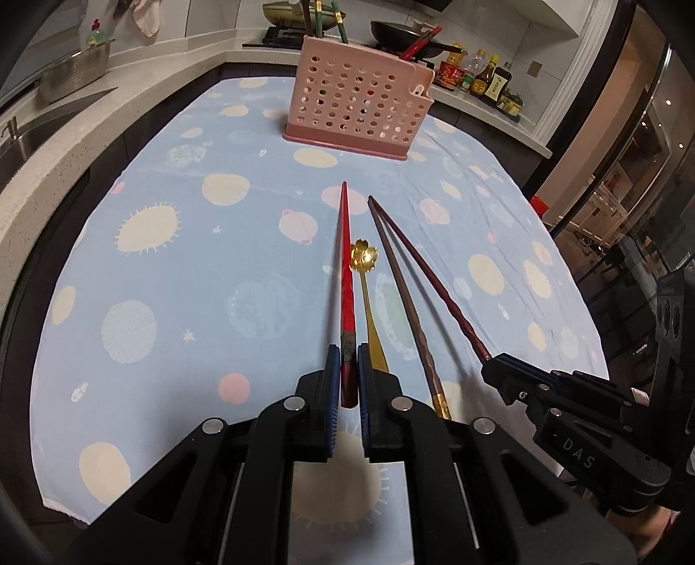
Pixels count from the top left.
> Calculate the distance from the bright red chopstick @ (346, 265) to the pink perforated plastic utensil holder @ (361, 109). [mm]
It's about 223 mm.
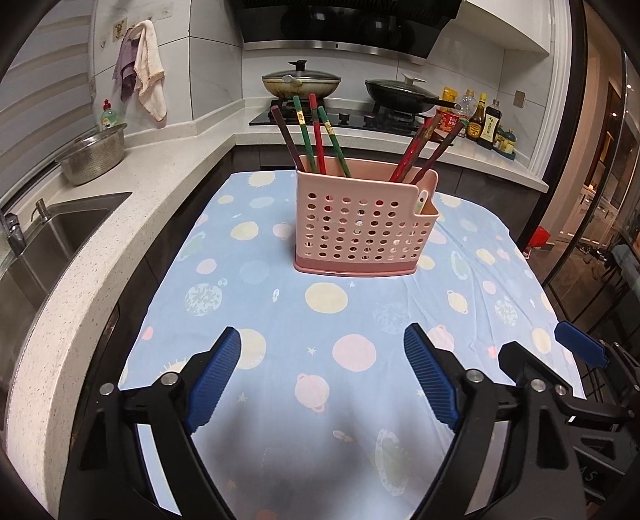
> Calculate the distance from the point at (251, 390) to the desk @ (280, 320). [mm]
It's about 90 mm.
